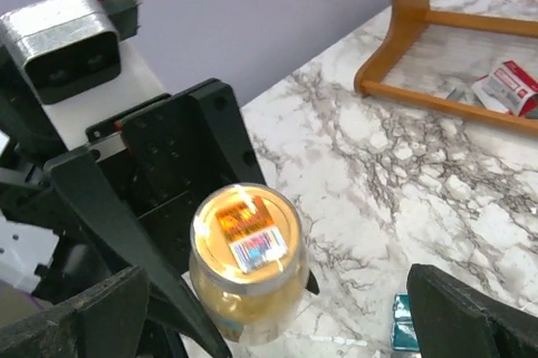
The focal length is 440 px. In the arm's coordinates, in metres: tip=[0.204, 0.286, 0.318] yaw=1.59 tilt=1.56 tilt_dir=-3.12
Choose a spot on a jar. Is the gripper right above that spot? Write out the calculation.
Jar: pixel (249, 257)
Spot straight below the gripper: (277, 273)
Offset right in the image ~ -0.008 m
Offset up in the image ~ 0.005 m
Image right, in the arm's axes = (cos(yaw), sin(yaw)) = (cos(1.59), sin(1.59)) = (-0.019, 1.000)
Image up, in the arm's axes = (-sin(yaw), cos(yaw)) = (-1.000, -0.019)
Move = offset right * image right + offset up * image up = -0.008 * (-0.019, 1.000) + 0.005 * (-1.000, -0.019) = (-0.005, -0.008) m
Target = tip + move = (0.204, 0.286) + (-0.005, -0.008) = (0.199, 0.278) m
Length of the move = sqrt((-0.005)**2 + (-0.008)**2) = 0.009 m
Lined up (within 0.02 m)? 0.009 < 0.02, so yes
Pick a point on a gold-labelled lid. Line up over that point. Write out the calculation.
Gold-labelled lid: pixel (247, 233)
Spot straight below the gripper: (277, 273)
Offset right in the image ~ -0.008 m
Offset up in the image ~ 0.014 m
Image right, in the arm's axes = (cos(yaw), sin(yaw)) = (cos(1.59), sin(1.59)) = (-0.019, 1.000)
Image up, in the arm's axes = (-sin(yaw), cos(yaw)) = (-1.000, -0.019)
Move = offset right * image right + offset up * image up = -0.008 * (-0.019, 1.000) + 0.014 * (-1.000, -0.019) = (-0.014, -0.008) m
Target = tip + move = (0.204, 0.286) + (-0.014, -0.008) = (0.190, 0.278) m
Length of the move = sqrt((-0.014)**2 + (-0.008)**2) = 0.016 m
Lined up to begin with (within 0.02 m)? 0.016 < 0.02, so yes
